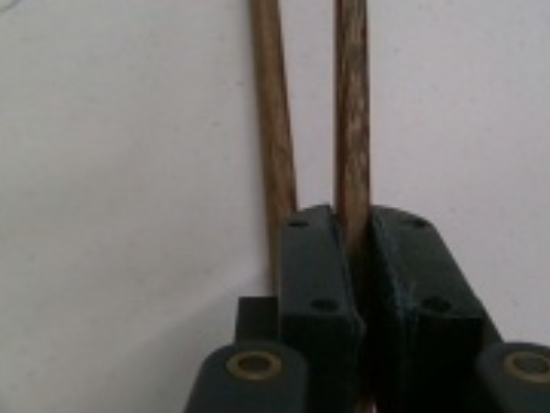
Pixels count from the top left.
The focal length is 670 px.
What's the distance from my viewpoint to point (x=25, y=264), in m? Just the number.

0.119

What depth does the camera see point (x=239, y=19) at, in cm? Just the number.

13.9

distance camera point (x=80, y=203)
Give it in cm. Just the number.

12.4

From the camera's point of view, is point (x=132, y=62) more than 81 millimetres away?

yes

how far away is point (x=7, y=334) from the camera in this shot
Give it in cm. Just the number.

11.6

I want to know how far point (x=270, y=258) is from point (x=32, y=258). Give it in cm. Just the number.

4.6

